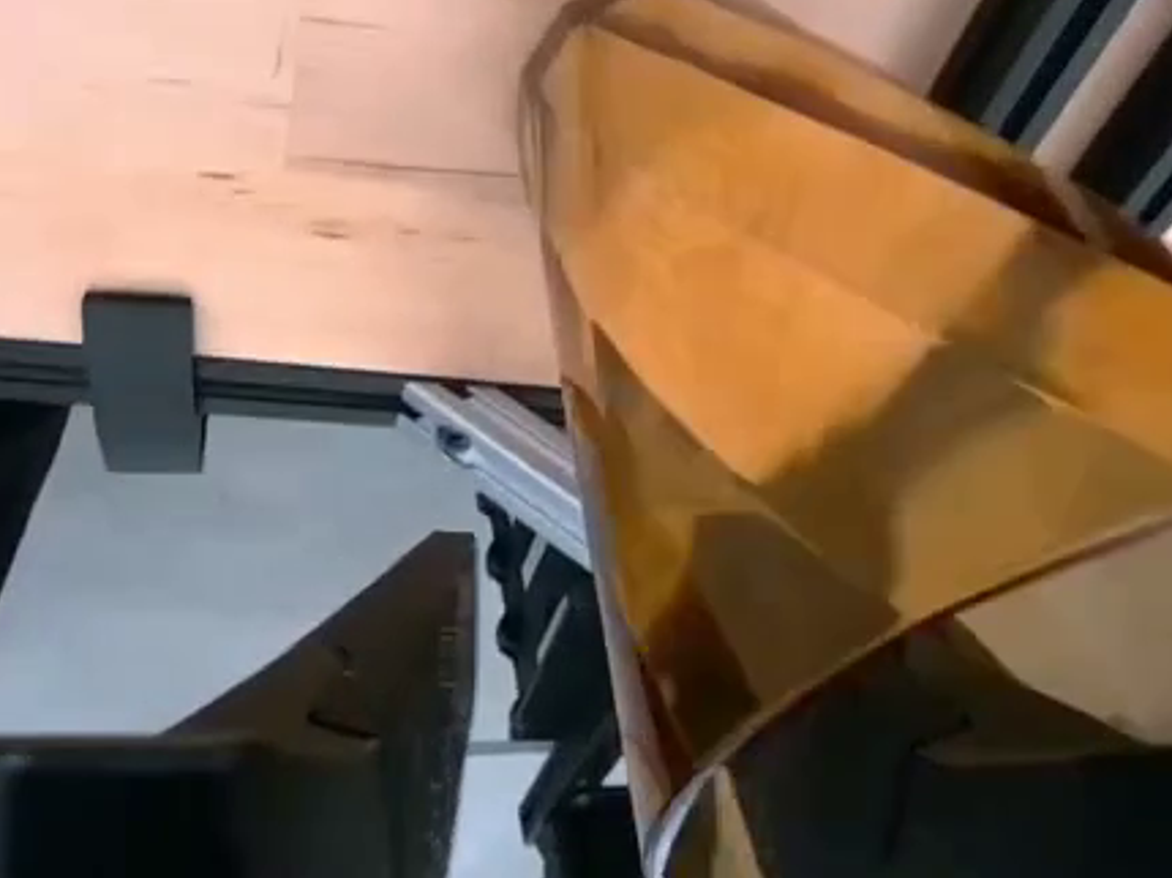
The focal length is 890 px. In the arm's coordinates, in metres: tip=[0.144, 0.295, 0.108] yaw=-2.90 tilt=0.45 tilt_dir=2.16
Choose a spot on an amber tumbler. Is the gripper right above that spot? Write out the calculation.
Amber tumbler: at (928, 396)
Where the gripper would land: (474, 114)
Error right in the image: about 0.033 m
Error up in the image: about 0.026 m (measured in the arm's xy plane; from this camera angle, the point appears below the landing spot)
Image right, in the arm's axes = (cos(yaw), sin(yaw)) = (cos(-2.90), sin(-2.90)) = (-0.971, -0.239)
Image up, in the arm's axes = (-sin(yaw), cos(yaw)) = (0.239, -0.971)
Move = error right * image right + error up * image up = 0.033 * (-0.971, -0.239) + 0.026 * (0.239, -0.971) = (-0.026, -0.033) m
Target = tip + move = (0.144, 0.295) + (-0.026, -0.033) = (0.118, 0.262) m
Distance to move = sqrt((-0.026)^2 + (-0.033)^2) = 0.042 m
Lined up (within 0.02 m)? 0.042 >= 0.02, so no
